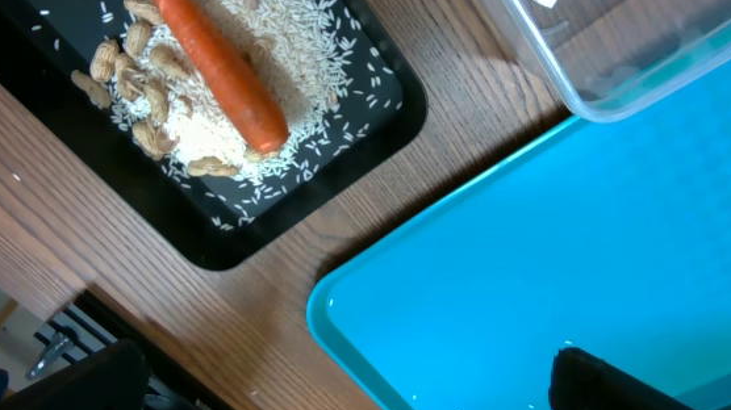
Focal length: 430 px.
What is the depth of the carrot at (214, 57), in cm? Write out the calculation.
True size ≈ 2.4 cm
Edges: (198, 70), (232, 45)
Size in pixels = √((232 - 198)² + (70 - 45)²) = 42 px
Depth = focal length · true size / size in pixels = 430 · 2.4 / 42 = 24.6 cm
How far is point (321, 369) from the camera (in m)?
0.377
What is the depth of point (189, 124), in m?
0.275
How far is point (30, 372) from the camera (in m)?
0.340
